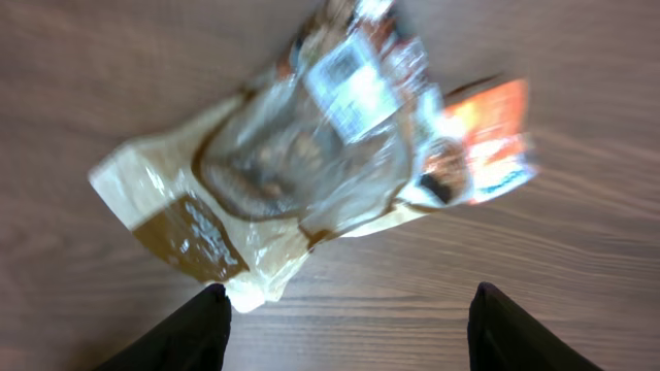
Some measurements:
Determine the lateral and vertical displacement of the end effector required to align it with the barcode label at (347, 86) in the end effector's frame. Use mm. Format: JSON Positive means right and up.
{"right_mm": 9, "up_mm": 39}
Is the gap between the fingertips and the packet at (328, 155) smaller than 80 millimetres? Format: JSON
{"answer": false}
